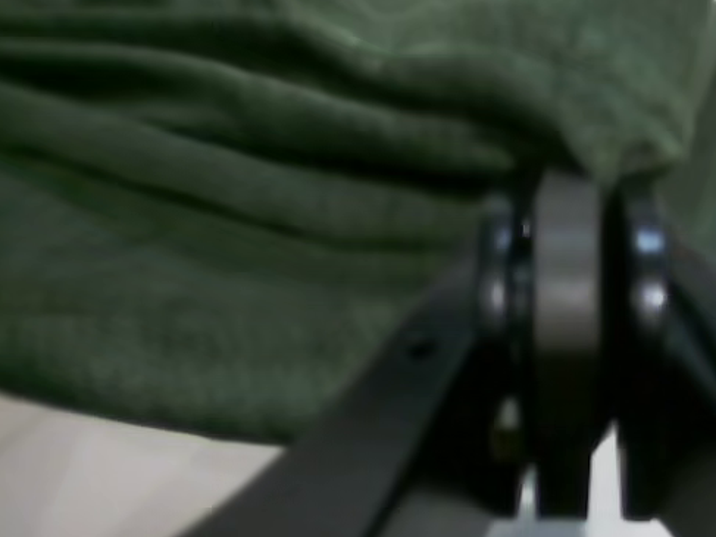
Query: Next: the spot at pixel (416, 359) or the t-shirt at (90, 165), which is closer to the camera?
Result: spot at pixel (416, 359)
Query: Next: the spot at pixel (41, 449) or the spot at pixel (424, 11), which is closer to the camera?
Result: spot at pixel (424, 11)
Query: Next: the spot at pixel (84, 189) or the spot at pixel (391, 470), which is closer to the camera?
Result: spot at pixel (391, 470)
Query: What's the depth to the spot at pixel (421, 169)? Report lengths in mm.
Result: 251
Query: What is the depth value of the spot at pixel (213, 237)? Report lengths in mm.
Result: 263
